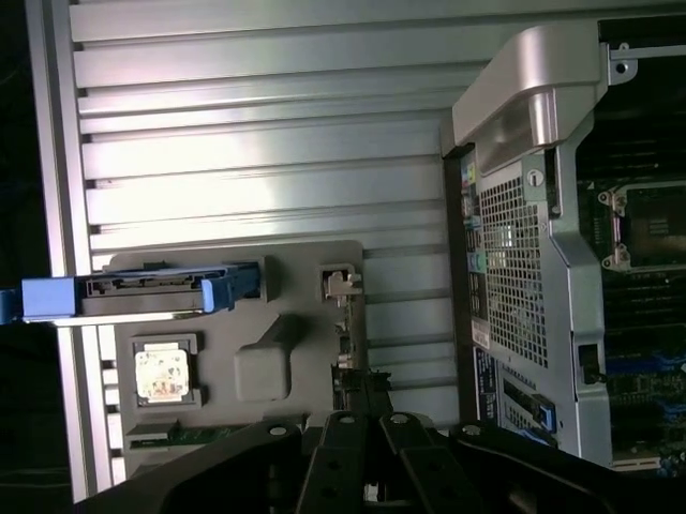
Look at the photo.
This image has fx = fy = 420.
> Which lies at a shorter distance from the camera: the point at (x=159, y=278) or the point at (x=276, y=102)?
point at (x=159, y=278)
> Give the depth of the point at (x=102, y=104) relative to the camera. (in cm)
36.8
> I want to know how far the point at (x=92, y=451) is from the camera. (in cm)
37.5
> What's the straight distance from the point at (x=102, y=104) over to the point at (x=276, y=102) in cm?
15.3
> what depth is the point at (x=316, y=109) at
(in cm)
36.7
